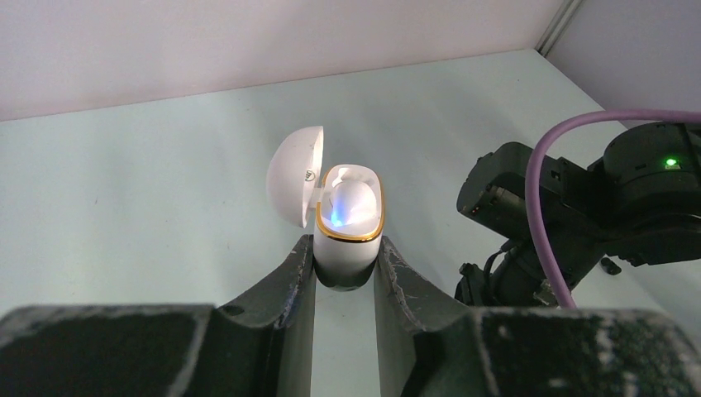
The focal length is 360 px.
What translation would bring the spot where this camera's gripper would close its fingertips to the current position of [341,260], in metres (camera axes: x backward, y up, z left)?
(0.032, -0.001, 0.002)

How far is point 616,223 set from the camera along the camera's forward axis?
237mm

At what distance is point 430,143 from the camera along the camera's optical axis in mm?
603

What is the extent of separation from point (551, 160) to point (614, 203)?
0.168 ft

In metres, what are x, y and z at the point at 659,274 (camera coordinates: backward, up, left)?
(-0.521, -0.111, -0.453)

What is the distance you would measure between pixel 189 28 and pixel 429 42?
453 millimetres

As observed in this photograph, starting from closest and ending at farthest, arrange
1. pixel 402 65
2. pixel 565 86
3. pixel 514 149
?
1. pixel 514 149
2. pixel 402 65
3. pixel 565 86

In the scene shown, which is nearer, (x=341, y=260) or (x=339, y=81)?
(x=341, y=260)

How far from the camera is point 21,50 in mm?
438

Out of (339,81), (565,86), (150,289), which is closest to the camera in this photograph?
(150,289)

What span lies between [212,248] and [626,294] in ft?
1.827

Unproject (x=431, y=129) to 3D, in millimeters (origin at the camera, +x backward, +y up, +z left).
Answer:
(-626, 122, -139)

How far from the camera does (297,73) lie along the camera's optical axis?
64.1cm

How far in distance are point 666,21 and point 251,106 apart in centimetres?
79.7

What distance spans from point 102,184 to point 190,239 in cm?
14.4

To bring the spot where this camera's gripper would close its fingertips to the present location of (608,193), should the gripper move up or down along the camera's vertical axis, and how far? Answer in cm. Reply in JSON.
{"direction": "up", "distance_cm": 2.3}

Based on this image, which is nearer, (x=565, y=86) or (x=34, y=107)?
(x=34, y=107)

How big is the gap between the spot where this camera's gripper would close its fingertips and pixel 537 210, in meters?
0.148

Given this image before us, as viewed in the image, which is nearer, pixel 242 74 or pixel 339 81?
pixel 242 74

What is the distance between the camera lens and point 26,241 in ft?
1.300

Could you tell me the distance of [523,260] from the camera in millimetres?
294

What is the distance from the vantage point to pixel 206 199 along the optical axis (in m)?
0.467

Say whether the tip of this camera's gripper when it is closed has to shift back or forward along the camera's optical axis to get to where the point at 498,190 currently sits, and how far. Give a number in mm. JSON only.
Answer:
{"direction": "forward", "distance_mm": 115}

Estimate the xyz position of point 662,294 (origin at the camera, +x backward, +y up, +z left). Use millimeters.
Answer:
(-500, -135, -439)

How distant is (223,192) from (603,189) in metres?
0.420

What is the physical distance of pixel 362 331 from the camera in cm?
39.9

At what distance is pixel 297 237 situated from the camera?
45.6 centimetres
